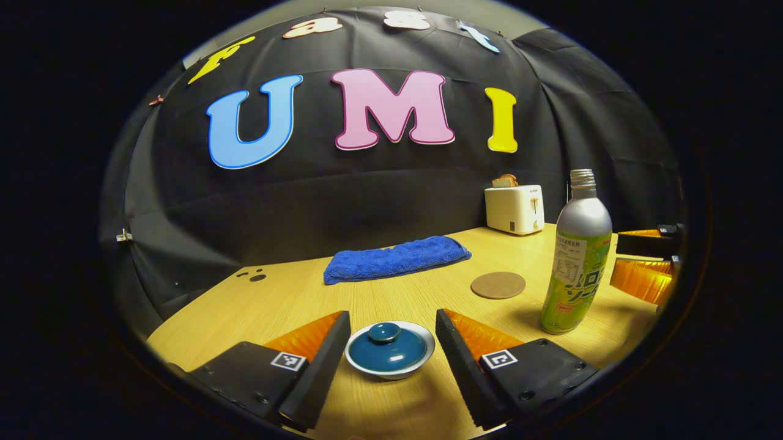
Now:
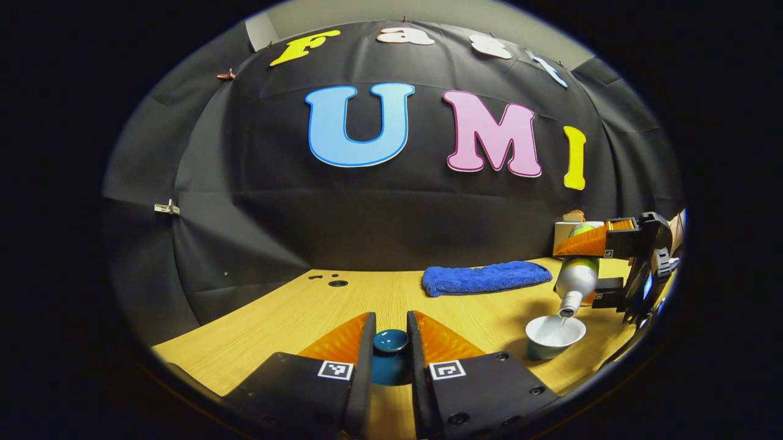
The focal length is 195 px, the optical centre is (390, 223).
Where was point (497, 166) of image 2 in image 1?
[395, 138]
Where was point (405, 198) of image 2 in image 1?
[299, 187]
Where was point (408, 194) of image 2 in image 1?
[302, 182]
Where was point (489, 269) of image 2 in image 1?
[399, 248]
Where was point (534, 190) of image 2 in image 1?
[450, 157]
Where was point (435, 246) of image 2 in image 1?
[341, 230]
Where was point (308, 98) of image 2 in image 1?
[209, 109]
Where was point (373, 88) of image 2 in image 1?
[263, 86]
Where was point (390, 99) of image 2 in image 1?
[277, 94]
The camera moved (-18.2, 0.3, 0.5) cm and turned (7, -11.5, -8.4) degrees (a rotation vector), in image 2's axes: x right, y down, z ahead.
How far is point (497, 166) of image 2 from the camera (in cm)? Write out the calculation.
Match in image 1: (395, 138)
Lens distortion: too large to triangulate
Depth by eye ≈ 53.8 cm
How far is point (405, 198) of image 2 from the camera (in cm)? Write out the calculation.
Match in image 1: (299, 187)
Lens distortion: too large to triangulate
Depth by eye ≈ 56.3 cm
